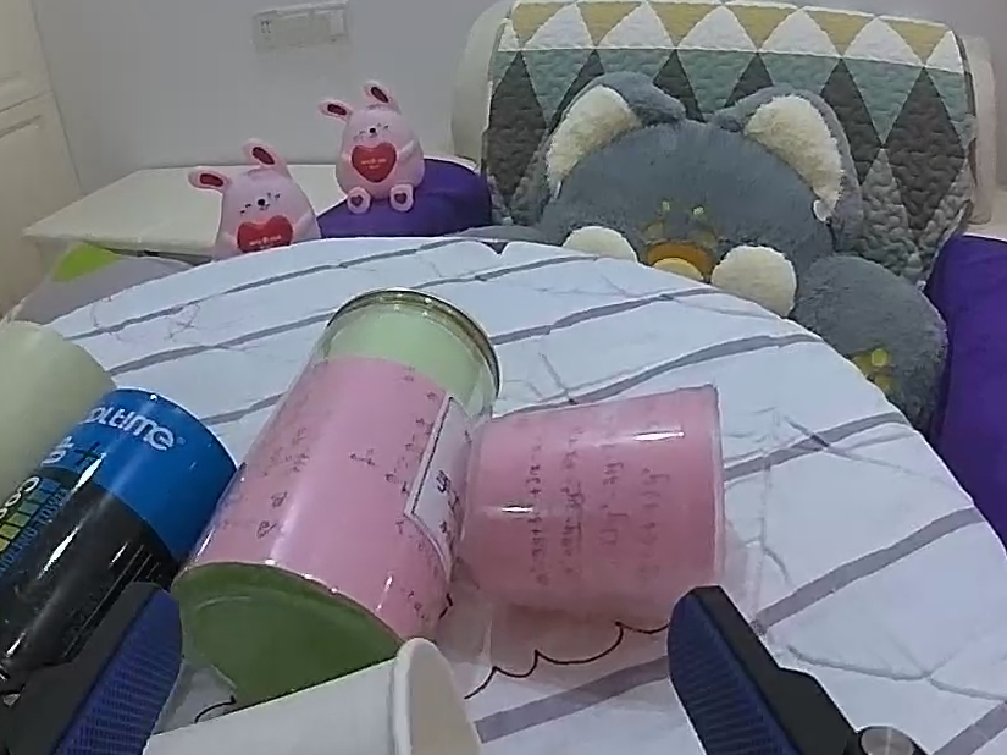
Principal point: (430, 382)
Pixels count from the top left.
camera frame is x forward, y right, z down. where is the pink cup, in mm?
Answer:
[188, 44, 28]
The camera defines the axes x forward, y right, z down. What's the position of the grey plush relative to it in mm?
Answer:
[784, 290, -241]
